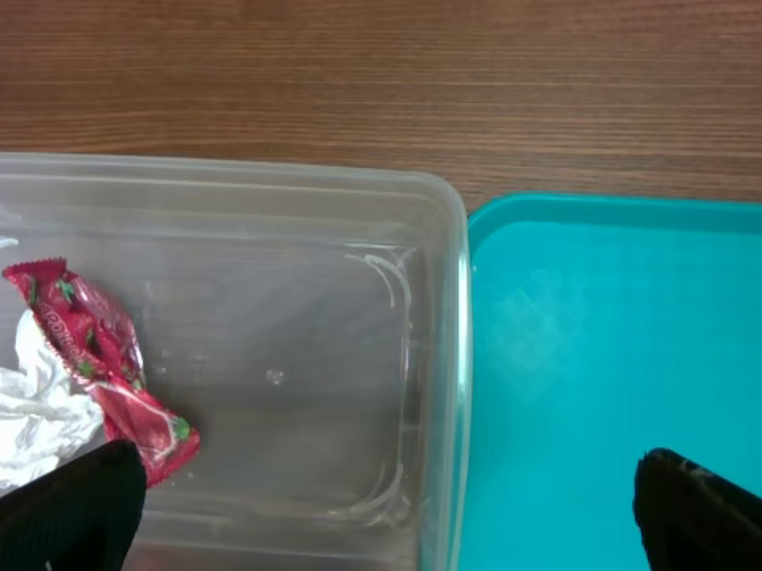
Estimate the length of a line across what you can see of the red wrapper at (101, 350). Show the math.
Physical size ≈ 12.9 cm
Edges: (43, 260), (177, 468)
Apparent size = √((177 − 43)² + (468 − 260)²) = 247 px
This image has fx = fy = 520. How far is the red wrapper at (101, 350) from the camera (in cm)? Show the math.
Distance = focal length × physical size ÷ apparent size = 520 × 12.9 ÷ 247 = 27.2 cm
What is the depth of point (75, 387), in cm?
27.4
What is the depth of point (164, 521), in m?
0.299
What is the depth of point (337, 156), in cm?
32.3
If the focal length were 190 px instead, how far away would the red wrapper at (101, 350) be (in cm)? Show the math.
Distance = focal length × physical size ÷ apparent size = 190 × 12.9 ÷ 247 = 9.9 cm
